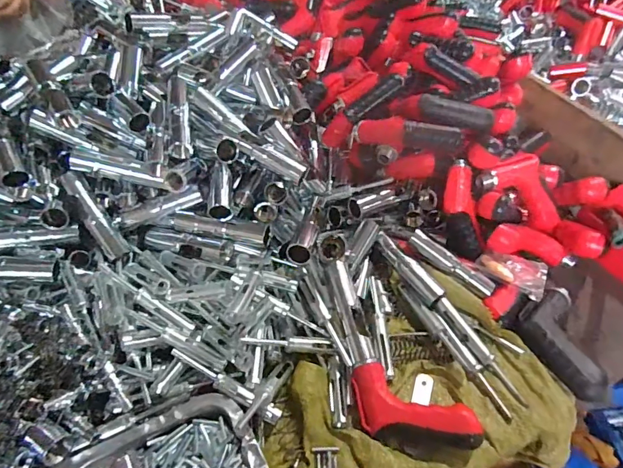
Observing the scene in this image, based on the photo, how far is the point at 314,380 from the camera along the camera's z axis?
1.533 ft

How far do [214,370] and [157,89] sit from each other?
388 millimetres

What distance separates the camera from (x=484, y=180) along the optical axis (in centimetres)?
56.0

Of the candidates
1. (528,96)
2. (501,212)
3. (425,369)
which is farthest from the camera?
(528,96)

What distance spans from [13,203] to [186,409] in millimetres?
328

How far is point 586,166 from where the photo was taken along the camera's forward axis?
2.281 feet

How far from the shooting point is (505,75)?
676 mm

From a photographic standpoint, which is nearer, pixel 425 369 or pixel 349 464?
pixel 349 464

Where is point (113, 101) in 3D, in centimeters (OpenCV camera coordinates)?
(-24.3, -16.3, 53.1)

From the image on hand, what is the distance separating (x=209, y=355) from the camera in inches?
18.34

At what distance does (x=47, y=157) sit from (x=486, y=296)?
1.851 feet

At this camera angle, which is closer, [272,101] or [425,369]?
[425,369]

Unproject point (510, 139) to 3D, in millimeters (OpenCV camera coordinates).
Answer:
(287, -136, 623)

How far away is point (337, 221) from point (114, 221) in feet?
0.934

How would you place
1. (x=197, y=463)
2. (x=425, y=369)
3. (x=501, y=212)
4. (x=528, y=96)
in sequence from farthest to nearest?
(x=528, y=96)
(x=501, y=212)
(x=425, y=369)
(x=197, y=463)

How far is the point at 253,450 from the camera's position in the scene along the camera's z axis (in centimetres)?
42.1

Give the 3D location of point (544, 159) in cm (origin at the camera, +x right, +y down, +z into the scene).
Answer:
(41.0, -13.0, 76.1)

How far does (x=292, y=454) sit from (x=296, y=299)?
16.6 centimetres

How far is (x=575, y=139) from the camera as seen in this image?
2.319ft

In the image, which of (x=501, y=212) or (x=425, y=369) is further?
(x=501, y=212)

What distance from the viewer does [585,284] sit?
1.922 ft

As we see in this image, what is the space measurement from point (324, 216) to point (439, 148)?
17.2cm

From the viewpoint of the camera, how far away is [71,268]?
0.510 meters
